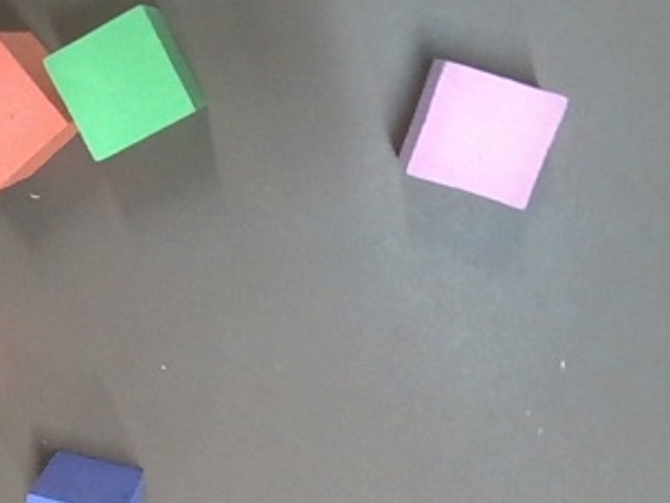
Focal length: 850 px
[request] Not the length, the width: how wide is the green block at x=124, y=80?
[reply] 6.5cm.
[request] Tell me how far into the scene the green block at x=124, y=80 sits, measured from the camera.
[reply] 43.4cm.
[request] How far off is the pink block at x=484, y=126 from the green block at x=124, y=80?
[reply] 18.1cm.
